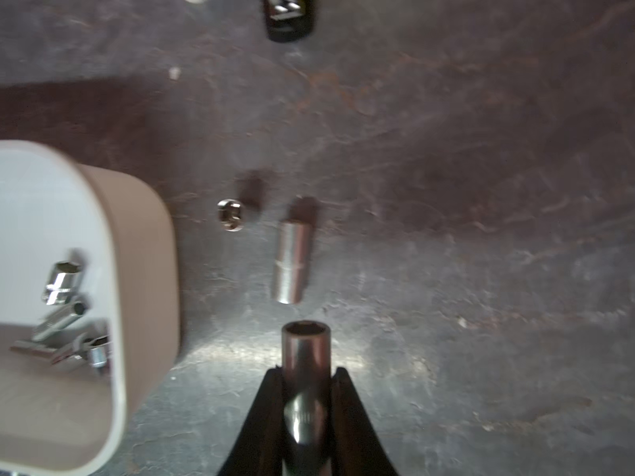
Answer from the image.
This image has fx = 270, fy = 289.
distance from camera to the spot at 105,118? 179 mm.
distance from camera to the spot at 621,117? 145 mm.
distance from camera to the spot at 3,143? 117 mm.
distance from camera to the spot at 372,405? 181 mm.
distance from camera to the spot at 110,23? 172 mm.
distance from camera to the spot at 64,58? 179 mm.
